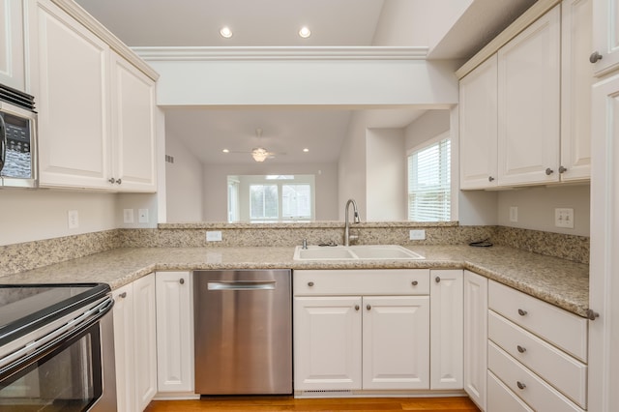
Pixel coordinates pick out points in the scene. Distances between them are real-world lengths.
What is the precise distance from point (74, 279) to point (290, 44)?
3.70m

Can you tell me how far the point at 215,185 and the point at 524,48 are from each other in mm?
7778

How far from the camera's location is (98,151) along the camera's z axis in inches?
60.9

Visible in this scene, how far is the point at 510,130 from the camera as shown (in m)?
1.61

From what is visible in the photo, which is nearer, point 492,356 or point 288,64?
point 492,356

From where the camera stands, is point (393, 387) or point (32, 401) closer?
point (32, 401)

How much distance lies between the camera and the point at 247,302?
64.9 inches

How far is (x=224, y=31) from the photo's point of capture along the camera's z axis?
3.53 metres

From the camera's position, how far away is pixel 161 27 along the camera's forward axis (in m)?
3.49

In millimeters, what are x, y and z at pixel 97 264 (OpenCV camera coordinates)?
(-1185, 327, 1596)

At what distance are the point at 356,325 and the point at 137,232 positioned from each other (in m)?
1.73

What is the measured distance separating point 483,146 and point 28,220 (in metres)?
2.64

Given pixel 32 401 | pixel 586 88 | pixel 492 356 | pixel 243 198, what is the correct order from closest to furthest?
pixel 32 401
pixel 586 88
pixel 492 356
pixel 243 198

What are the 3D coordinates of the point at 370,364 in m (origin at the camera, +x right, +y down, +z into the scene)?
(0.36, 0.93, 1.68)

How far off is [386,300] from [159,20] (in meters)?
3.92

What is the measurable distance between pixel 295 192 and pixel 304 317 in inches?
282

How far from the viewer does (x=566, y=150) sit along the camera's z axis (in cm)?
128

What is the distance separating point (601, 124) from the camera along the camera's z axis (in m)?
0.85

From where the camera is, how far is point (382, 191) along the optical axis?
4.04 metres

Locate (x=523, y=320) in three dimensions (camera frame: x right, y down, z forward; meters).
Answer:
(0.92, 0.49, 1.23)

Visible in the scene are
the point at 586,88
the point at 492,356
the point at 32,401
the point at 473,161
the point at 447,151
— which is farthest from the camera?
the point at 447,151

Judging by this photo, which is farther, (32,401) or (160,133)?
(160,133)

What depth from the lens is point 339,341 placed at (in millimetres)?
1678
